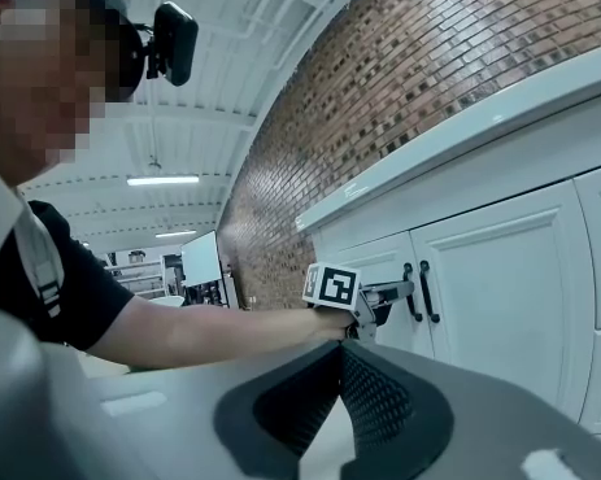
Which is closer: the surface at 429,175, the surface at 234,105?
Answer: The surface at 429,175, by the look of it.
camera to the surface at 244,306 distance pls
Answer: Its depth is about 3.71 metres.
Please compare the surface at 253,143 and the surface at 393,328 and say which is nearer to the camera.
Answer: The surface at 393,328 is closest.
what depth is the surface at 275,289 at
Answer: I'd estimate 2.26 metres.
